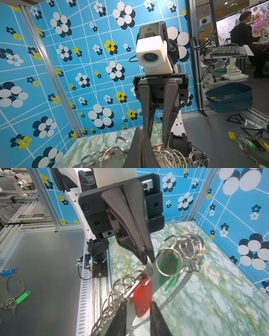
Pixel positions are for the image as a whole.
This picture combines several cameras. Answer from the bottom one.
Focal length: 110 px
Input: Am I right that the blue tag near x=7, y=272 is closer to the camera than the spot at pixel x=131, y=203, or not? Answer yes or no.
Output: No.
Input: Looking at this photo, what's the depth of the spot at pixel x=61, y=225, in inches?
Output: Approx. 29.2 inches.
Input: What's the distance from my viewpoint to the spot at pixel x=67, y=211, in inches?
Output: Approx. 27.7 inches.
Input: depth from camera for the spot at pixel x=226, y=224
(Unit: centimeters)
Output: Approx. 69.9 centimeters.
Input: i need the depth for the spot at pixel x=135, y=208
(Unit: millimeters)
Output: Approx. 102 millimeters.
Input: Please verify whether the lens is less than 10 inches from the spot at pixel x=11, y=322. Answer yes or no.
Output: No.
